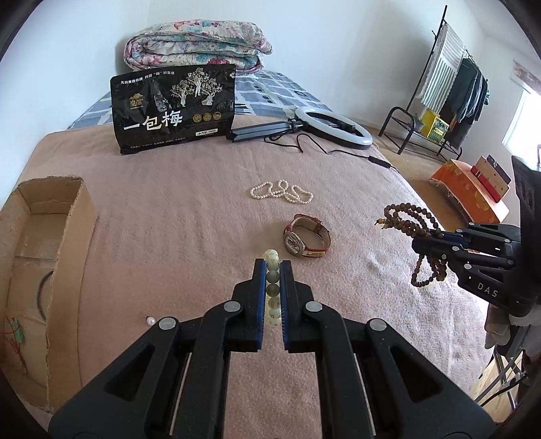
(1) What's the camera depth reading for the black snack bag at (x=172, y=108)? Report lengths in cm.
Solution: 31.1
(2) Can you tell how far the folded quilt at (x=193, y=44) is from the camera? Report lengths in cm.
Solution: 69.7
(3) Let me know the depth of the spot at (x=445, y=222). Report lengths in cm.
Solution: 104.1
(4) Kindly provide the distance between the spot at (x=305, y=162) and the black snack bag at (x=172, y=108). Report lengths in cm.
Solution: 27.6
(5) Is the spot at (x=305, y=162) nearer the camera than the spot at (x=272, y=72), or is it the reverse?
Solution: spot at (x=305, y=162)
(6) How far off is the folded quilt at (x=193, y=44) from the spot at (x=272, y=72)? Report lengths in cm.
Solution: 68.1
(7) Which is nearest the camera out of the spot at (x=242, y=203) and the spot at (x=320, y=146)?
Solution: spot at (x=242, y=203)
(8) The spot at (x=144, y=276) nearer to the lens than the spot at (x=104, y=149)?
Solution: Yes.
